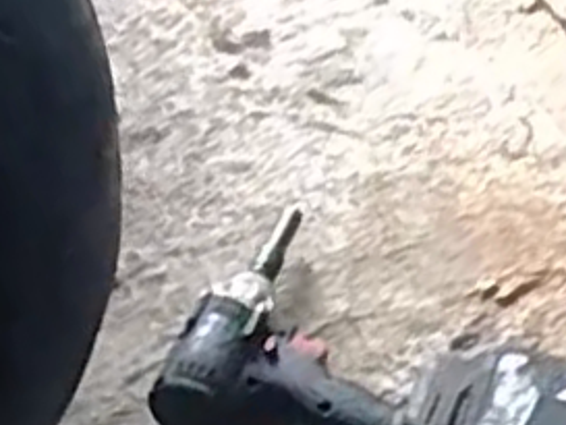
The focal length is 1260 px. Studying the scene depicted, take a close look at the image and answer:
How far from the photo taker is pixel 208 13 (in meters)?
1.187

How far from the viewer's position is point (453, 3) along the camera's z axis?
3.938 feet

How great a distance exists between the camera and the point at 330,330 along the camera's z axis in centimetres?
89.8

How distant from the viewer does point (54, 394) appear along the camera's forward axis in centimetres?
62.2

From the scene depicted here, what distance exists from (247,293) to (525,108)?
35.7 cm

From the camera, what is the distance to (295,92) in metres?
1.095

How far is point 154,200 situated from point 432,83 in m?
0.282

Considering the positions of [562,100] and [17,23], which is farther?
[562,100]

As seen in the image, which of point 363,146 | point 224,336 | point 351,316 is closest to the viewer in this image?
point 224,336

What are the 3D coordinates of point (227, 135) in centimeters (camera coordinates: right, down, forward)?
(-4.6, -6.3, 105.2)

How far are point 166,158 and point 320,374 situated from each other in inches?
11.14

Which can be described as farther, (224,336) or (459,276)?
(459,276)

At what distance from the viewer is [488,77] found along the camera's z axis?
1.117m

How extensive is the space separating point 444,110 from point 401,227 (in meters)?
0.153

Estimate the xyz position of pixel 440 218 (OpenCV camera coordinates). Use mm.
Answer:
(120, 5, 980)

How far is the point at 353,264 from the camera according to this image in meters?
0.946

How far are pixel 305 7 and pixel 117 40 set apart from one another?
184 mm

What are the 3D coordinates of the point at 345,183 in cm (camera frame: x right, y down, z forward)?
(4.9, -2.3, 101.1)

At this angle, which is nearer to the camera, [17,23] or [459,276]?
[17,23]

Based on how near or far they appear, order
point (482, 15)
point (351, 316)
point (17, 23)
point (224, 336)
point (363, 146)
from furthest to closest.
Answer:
1. point (482, 15)
2. point (363, 146)
3. point (351, 316)
4. point (224, 336)
5. point (17, 23)

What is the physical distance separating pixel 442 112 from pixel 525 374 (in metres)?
0.350

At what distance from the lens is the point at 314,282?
0.931 metres

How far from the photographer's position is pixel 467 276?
3.084ft
